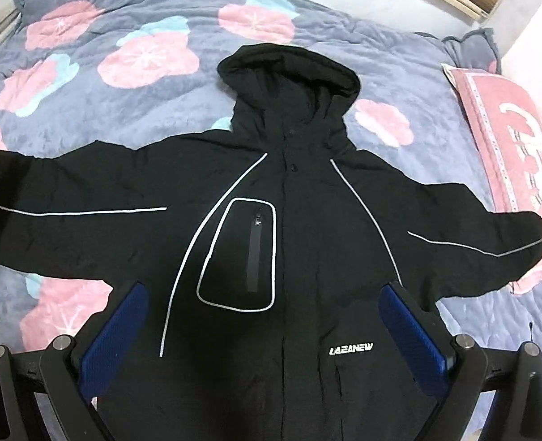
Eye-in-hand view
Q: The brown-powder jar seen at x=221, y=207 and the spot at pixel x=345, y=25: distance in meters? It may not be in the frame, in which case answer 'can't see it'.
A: can't see it
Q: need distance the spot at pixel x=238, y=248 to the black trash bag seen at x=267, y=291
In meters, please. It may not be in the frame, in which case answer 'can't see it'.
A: can't see it
